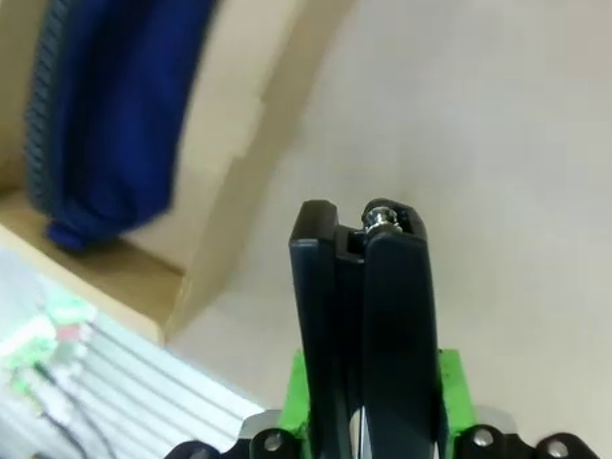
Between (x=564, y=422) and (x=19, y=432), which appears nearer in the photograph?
(x=564, y=422)

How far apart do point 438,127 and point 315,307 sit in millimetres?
191

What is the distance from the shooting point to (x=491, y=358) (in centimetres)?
29.1

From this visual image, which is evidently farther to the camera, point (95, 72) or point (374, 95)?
point (374, 95)

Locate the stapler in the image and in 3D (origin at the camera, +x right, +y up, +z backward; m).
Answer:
[366,316], at (0.014, -0.021, -0.113)

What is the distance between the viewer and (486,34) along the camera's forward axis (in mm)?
253

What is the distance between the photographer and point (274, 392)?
1.081 feet

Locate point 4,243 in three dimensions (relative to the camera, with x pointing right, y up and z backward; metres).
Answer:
(-0.189, -0.006, -0.262)

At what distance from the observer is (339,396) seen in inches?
4.72

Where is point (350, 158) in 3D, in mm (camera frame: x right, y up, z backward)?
(26, 43, -286)

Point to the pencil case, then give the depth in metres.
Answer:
(115, 78), 0.241 metres

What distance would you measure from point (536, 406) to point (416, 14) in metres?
0.269

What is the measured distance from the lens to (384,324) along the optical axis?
0.373ft

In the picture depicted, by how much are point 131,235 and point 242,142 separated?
0.148 m

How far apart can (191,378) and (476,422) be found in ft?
1.496

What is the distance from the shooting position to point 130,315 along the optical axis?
0.245m

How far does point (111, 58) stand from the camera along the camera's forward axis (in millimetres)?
230

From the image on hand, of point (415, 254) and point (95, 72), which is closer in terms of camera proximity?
point (415, 254)

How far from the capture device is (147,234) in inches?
12.78
